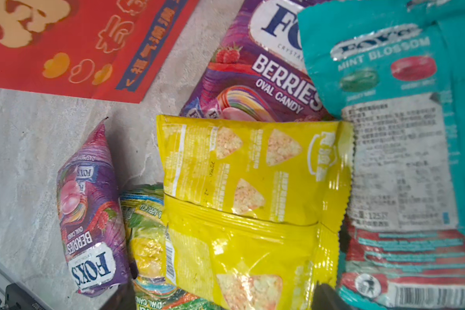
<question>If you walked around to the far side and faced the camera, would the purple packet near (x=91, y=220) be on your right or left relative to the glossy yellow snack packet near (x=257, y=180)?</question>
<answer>right</answer>
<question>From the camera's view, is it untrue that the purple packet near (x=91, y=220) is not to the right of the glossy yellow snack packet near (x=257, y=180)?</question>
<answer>no</answer>
